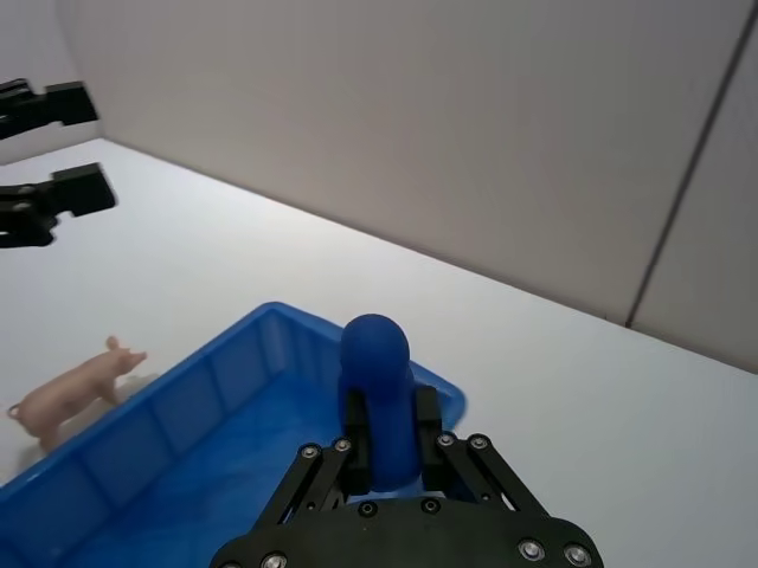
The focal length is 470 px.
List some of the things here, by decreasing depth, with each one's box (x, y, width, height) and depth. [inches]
1. blue plastic bin: [0, 303, 464, 265]; 13.0 in
2. pink toy pig: [7, 336, 140, 117]; 12.8 in

